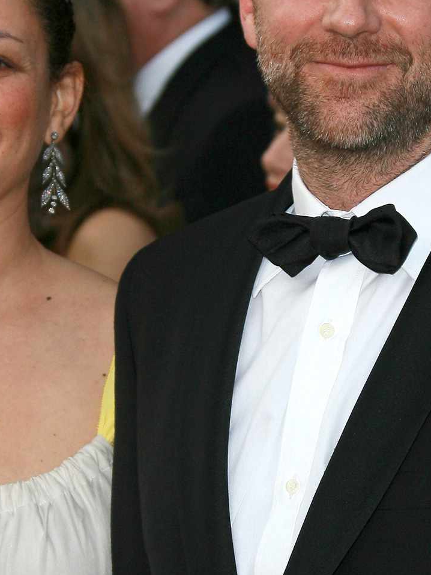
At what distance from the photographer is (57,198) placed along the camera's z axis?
233cm

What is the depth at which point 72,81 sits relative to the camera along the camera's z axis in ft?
7.31

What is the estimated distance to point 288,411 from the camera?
5.35 ft

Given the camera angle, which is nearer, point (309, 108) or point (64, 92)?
point (309, 108)

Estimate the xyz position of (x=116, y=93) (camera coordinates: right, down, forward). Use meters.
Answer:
(-0.20, -0.39, 3.18)

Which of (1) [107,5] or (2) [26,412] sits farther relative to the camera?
(1) [107,5]

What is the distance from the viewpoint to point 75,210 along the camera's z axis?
3070mm

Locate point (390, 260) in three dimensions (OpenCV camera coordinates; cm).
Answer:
(18, -3, 162)

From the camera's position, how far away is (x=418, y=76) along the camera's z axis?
5.45ft

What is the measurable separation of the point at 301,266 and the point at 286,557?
32 centimetres

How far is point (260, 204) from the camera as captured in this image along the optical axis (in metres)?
1.87

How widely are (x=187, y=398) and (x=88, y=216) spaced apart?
141 cm

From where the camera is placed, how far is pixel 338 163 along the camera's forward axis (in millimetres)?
1701

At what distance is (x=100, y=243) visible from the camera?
3.03 m

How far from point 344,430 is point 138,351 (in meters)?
0.35

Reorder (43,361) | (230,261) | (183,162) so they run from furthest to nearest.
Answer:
1. (183,162)
2. (43,361)
3. (230,261)

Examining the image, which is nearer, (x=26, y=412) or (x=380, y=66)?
(x=380, y=66)

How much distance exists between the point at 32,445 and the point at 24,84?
48cm

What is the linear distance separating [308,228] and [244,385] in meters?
0.18

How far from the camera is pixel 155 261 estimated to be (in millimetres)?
1884

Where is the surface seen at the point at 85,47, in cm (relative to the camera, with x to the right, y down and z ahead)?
(-26, -49, 323)

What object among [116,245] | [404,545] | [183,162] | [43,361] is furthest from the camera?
[183,162]

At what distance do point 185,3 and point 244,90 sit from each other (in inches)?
20.2
